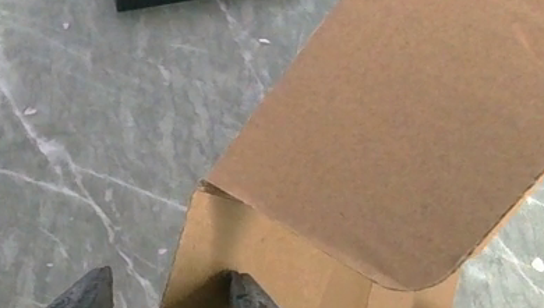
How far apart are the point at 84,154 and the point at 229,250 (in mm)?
291

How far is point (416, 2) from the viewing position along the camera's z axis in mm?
147

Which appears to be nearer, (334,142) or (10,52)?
(334,142)

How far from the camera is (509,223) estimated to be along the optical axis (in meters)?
0.468

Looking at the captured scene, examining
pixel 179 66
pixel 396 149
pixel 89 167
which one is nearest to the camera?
pixel 396 149

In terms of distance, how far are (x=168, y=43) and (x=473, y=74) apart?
35.7 cm

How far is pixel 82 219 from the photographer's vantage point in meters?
0.396

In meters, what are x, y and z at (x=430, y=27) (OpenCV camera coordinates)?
(0.035, -0.028, 0.144)

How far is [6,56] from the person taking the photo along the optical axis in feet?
1.418

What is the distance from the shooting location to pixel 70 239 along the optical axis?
15.30 inches

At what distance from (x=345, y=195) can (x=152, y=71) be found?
342 mm

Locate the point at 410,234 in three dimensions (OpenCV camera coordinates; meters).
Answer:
(0.029, 0.017, 0.130)

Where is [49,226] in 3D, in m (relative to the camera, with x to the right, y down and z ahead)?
(-0.150, 0.049, 0.389)

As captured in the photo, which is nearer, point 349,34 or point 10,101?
point 349,34

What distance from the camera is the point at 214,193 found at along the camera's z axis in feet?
0.487

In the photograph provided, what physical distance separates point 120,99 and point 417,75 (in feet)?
1.085

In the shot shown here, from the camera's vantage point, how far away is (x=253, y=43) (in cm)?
48.3

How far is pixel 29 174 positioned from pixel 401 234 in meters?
0.333

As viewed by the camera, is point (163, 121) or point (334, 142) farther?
point (163, 121)

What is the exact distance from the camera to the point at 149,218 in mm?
407

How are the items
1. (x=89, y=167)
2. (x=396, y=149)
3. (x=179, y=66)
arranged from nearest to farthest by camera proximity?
1. (x=396, y=149)
2. (x=89, y=167)
3. (x=179, y=66)

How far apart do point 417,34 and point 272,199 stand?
0.050m

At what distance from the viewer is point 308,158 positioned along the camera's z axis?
14.2 centimetres
